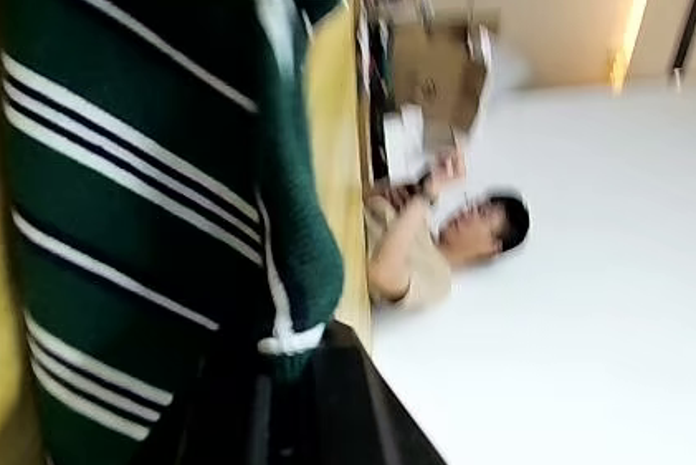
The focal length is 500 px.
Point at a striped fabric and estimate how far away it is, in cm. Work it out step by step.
Position in the image: (169, 224)
Opposite edges: (12, 211), (316, 197)
Apparent size = sqrt((316 - 12)^2 + (211 - 197)^2) = 304 px
Real size ≈ 5.1 cm
Depth = focal length * real size / apparent size = 500 * 5.1 / 304 = 8.4 cm
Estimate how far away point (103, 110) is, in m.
0.082
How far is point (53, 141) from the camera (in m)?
0.082
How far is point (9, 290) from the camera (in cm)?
9.1
